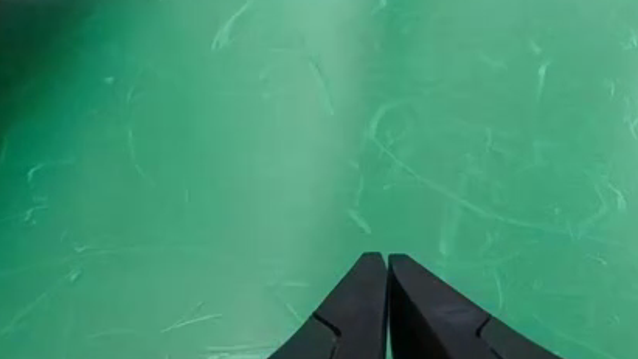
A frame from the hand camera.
how far apart the tabletop @ 537,137 and the point at 627,283
(Unit: cm) No need to be exact. Answer: About 6cm, straight-line.
What's the camera's distance to the tabletop @ 537,137? (Unit: cm) No need to be exact. Answer: 19cm, roughly.
Which is farther from the spot the photo was taken from, the point at 492,274 or the point at 404,31? Answer: The point at 404,31 is more distant.
whether the point at 272,25 is farther from the viewer than the point at 627,283 Answer: yes
How long would a straight line from the point at 514,3 to the point at 404,31 be? (Unit: cm) No need to be exact. Answer: ~6cm
